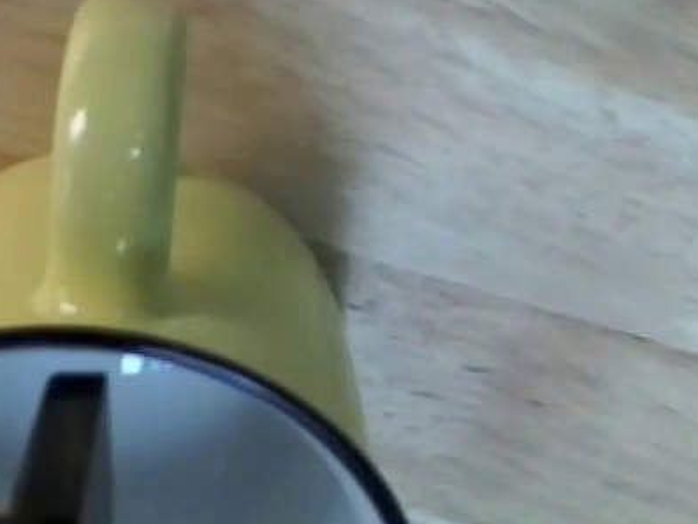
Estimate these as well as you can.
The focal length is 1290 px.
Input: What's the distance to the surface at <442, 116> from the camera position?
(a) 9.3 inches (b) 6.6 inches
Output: (a)
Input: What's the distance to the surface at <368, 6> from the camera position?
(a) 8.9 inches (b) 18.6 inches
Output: (a)
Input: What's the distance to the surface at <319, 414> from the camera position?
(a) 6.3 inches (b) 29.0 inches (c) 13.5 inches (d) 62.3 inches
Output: (a)
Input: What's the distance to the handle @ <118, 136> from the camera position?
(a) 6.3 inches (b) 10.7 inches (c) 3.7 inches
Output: (a)
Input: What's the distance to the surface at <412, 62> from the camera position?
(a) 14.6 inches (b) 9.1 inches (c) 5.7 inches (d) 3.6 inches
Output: (b)
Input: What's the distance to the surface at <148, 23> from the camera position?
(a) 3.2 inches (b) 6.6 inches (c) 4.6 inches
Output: (b)
